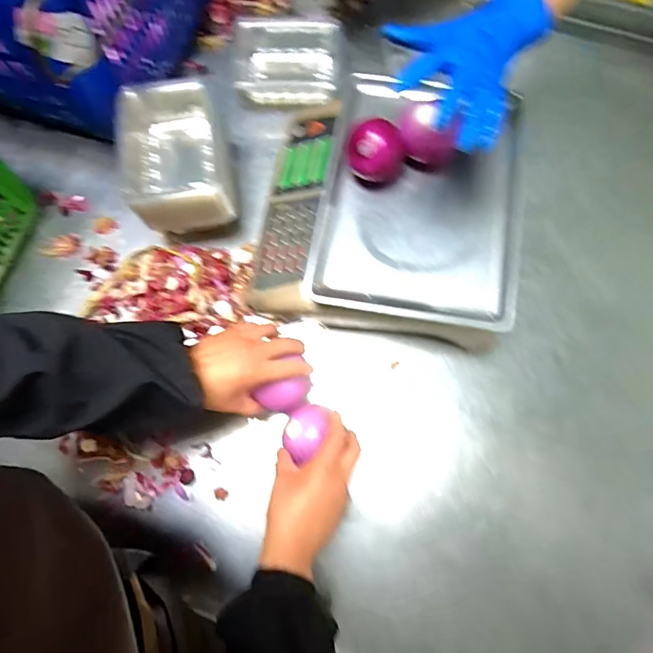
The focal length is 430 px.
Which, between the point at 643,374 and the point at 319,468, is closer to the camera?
the point at 319,468

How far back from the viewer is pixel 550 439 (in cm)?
55.3

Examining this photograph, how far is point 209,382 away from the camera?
45.8cm

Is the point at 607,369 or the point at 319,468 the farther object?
the point at 607,369

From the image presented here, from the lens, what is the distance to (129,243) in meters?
0.655

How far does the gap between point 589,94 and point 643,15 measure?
146 millimetres

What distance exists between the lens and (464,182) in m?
0.522

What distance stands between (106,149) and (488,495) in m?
0.765

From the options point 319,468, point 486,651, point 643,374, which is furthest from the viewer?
point 643,374

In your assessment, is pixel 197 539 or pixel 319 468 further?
pixel 197 539

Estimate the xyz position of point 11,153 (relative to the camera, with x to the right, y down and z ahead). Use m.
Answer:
(-0.499, -0.275, 0.692)

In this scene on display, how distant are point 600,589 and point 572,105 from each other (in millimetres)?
699

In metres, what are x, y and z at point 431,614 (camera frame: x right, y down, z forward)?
(0.123, 0.335, 0.514)

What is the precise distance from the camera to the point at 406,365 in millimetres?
596

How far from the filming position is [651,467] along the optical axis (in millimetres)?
539

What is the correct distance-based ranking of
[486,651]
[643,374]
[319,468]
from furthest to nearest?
1. [643,374]
2. [486,651]
3. [319,468]

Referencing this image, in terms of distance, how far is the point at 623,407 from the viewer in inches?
22.05

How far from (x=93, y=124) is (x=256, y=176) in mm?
258

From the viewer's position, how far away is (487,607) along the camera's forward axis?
508mm

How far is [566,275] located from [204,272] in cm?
52.8

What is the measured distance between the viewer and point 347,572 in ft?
1.775

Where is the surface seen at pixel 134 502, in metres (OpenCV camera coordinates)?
(-0.238, 0.218, 0.555)

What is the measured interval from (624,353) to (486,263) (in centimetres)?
25.2
